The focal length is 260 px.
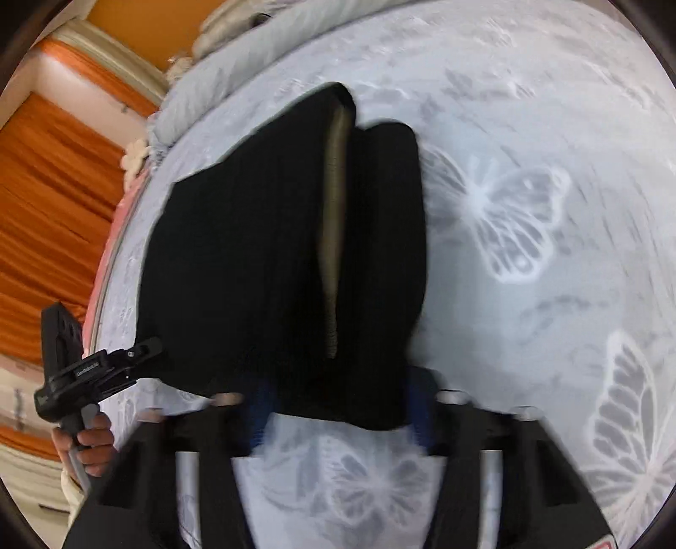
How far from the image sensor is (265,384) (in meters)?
0.09

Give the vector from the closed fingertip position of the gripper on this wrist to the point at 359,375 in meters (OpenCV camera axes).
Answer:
(0.008, 0.004, -0.017)

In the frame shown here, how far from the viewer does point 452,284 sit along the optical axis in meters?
0.13

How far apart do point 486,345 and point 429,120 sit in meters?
0.17

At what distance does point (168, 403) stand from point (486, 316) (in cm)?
31.7

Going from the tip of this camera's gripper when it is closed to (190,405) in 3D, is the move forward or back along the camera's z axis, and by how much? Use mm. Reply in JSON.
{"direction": "forward", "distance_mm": 78}

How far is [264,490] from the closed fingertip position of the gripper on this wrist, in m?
0.12

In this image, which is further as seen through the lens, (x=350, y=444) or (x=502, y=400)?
(x=350, y=444)

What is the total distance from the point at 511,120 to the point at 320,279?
0.18 meters

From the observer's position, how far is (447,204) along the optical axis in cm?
14.2

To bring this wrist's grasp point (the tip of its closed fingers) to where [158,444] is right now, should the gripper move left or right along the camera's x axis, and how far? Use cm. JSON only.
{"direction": "left", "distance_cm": 5.4}

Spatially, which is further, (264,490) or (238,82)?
(238,82)

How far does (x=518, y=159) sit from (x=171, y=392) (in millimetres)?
379

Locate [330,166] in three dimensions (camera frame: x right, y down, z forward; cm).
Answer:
(-0.5, -6.8, 14.0)

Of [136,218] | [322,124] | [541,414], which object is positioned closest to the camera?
[541,414]

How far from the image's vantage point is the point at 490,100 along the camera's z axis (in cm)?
14.7

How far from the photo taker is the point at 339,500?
111 millimetres

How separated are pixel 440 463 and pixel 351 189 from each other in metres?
0.15

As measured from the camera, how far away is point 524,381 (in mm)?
91

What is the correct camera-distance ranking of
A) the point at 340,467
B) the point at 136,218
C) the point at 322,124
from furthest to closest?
the point at 136,218, the point at 322,124, the point at 340,467

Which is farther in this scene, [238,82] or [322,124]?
[238,82]

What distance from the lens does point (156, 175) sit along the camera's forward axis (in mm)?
853

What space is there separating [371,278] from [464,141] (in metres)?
0.12

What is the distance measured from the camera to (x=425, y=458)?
102 millimetres

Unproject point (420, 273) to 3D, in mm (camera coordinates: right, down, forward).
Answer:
(39, -5, 122)

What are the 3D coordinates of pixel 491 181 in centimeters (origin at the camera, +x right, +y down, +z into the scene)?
(9.2, -6.2, 13.0)

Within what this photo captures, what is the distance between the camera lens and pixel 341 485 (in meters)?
0.12
